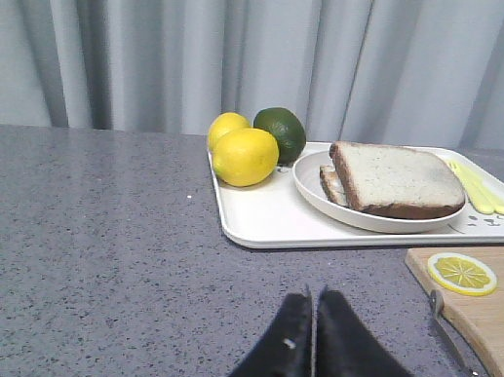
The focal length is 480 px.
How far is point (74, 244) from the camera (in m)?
0.404
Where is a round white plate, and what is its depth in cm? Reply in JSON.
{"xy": [306, 169], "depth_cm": 58.2}
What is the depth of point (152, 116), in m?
0.688
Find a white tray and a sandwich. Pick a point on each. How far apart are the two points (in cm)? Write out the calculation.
White tray: at (267, 214), depth ≈ 48.8 cm
Sandwich: at (402, 182), depth ≈ 50.2 cm
Difference in the image plane ≈ 14.4 cm
Depth difference = 50.2 - 48.8 = 1.4 cm
Distance = √(difference in the image plane² + depth difference²) = √(14.4² + 1.4²) = 14.5 cm
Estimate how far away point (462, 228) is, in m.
0.523
